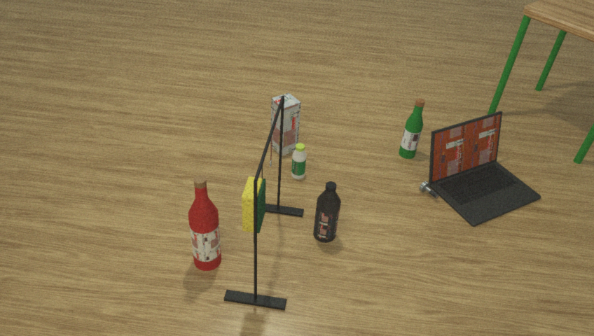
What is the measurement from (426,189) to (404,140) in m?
0.213

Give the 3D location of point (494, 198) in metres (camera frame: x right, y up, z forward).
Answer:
(0.658, -0.101, 1.579)

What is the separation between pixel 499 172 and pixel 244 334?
42.13 inches

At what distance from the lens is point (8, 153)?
5.358 feet

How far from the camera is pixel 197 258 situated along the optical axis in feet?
4.186

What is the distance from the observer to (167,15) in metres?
2.603

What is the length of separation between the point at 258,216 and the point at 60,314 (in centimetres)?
57.7

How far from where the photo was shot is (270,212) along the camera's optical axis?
4.863 feet

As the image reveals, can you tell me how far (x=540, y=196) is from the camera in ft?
5.249

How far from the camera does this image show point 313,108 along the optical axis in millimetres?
1966

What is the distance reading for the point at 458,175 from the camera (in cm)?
166.1

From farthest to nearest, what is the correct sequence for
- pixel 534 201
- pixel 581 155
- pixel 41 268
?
pixel 581 155 > pixel 534 201 > pixel 41 268

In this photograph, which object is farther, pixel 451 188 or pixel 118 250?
pixel 451 188

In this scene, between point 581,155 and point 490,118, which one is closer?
point 490,118

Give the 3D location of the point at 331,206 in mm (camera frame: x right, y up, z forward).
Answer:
(96, -107, 1313)

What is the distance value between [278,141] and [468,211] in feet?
2.229

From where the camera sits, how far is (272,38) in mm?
2453
